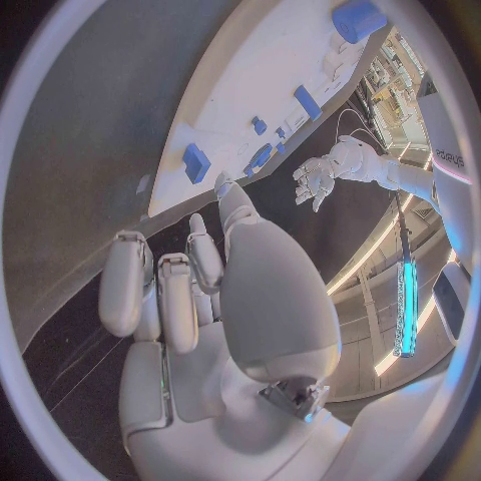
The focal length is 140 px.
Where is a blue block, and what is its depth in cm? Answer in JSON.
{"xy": [197, 164], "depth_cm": 11.0}
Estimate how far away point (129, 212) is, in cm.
12.0
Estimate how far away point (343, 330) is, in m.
1.926
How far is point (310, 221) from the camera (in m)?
1.070
